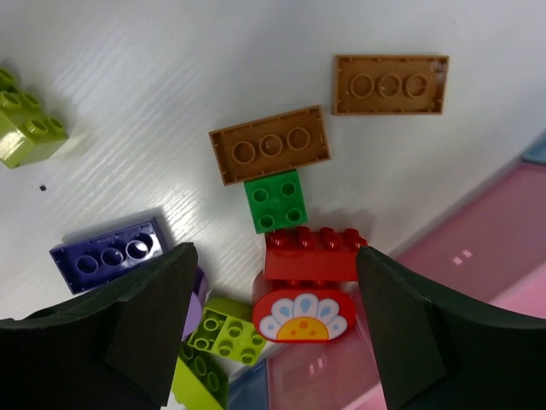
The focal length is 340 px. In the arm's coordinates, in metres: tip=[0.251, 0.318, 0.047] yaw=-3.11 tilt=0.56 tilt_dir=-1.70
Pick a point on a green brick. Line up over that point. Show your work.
Green brick: at (277, 201)
Spot straight below the gripper: (265, 221)
Gap right in the image ≈ 0.007 m
Gap up in the image ≈ 0.012 m
Image right, in the arm's axes = (cos(yaw), sin(yaw)) = (cos(-3.11), sin(-3.11)) = (-1.000, -0.032)
Image up, in the arm's axes = (-sin(yaw), cos(yaw)) = (0.032, -1.000)
Move = gap right × image right + gap up × image up = 0.007 × (-1.000, -0.032) + 0.012 × (0.032, -1.000) = (-0.007, -0.012) m
New position = tip + move = (0.251, 0.318) + (-0.007, -0.012) = (0.244, 0.306) m
Length of the move = √((-0.007)² + (-0.012)²) = 0.014 m
Already lined up (within 0.02 m)? 0.014 < 0.02, so yes
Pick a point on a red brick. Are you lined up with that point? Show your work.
Red brick: at (311, 254)
Spot straight below the gripper: (265, 221)
Gap right in the image ≈ 0.024 m
Gap up in the image ≈ -0.017 m
Image right, in the arm's axes = (cos(yaw), sin(yaw)) = (cos(-3.11), sin(-3.11)) = (-1.000, -0.032)
Image up, in the arm's axes = (-sin(yaw), cos(yaw)) = (0.032, -1.000)
Move = gap right × image right + gap up × image up = 0.024 × (-1.000, -0.032) + (-0.017) × (0.032, -1.000) = (-0.025, 0.016) m
New position = tip + move = (0.251, 0.318) + (-0.025, 0.016) = (0.226, 0.334) m
Length of the move = √((-0.025)² + 0.016²) = 0.030 m
Lined up (within 0.02 m)? 0.030 ≥ 0.02, so no
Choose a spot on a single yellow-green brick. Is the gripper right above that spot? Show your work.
Single yellow-green brick: at (30, 129)
Spot straight below the gripper: (265, 221)
Gap right in the image ≈ -0.115 m
Gap up in the image ≈ 0.055 m
Image right, in the arm's axes = (cos(yaw), sin(yaw)) = (cos(-3.11), sin(-3.11)) = (-1.000, -0.032)
Image up, in the arm's axes = (-sin(yaw), cos(yaw)) = (0.032, -1.000)
Move = gap right × image right + gap up × image up = -0.115 × (-1.000, -0.032) + 0.055 × (0.032, -1.000) = (0.117, -0.051) m
New position = tip + move = (0.251, 0.318) + (0.117, -0.051) = (0.368, 0.267) m
Length of the move = √(0.117² + (-0.051)²) = 0.128 m
Lined up (within 0.02 m)? 0.128 ≥ 0.02, so no
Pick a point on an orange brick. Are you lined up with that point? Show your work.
Orange brick: at (270, 145)
Spot straight below the gripper: (265, 221)
Gap right in the image ≈ 0.004 m
Gap up in the image ≈ 0.042 m
Image right, in the arm's axes = (cos(yaw), sin(yaw)) = (cos(-3.11), sin(-3.11)) = (-1.000, -0.032)
Image up, in the arm's axes = (-sin(yaw), cos(yaw)) = (0.032, -1.000)
Move = gap right × image right + gap up × image up = 0.004 × (-1.000, -0.032) + 0.042 × (0.032, -1.000) = (-0.003, -0.042) m
New position = tip + move = (0.251, 0.318) + (-0.003, -0.042) = (0.248, 0.276) m
Length of the move = √((-0.003)² + (-0.042)²) = 0.042 m
Lined up (within 0.02 m)? 0.042 ≥ 0.02, so no
